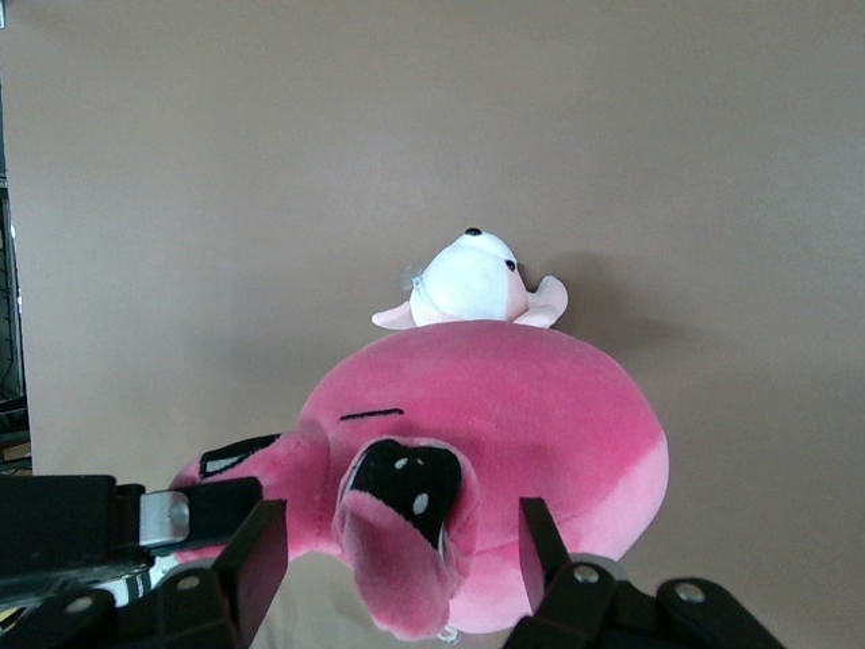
The gripper-frame move from the fingertips to the pink toy @ x=403, y=472 is 0.001 metres to the right, 0.015 metres up and 0.000 metres back.
